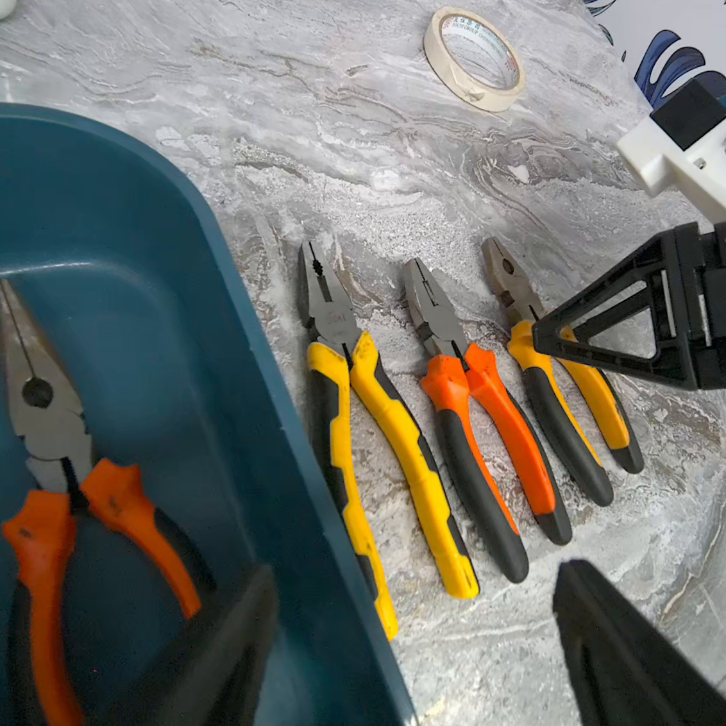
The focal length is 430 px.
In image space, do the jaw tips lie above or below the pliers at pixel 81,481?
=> The jaw tips appear below the pliers at pixel 81,481 in the photo.
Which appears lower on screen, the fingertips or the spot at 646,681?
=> In the picture, the spot at 646,681 appears lower than the fingertips.
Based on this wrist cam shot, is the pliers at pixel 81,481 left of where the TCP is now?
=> yes
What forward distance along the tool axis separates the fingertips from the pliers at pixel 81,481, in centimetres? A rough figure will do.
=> It's 5 centimetres.
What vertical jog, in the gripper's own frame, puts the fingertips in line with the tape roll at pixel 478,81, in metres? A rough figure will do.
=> It's 0.11 metres up in the gripper's frame.
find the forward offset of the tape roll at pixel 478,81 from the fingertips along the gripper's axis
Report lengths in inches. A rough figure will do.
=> 13 inches.
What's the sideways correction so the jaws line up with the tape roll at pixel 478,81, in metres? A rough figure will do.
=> From here, 0.05 metres to the right.
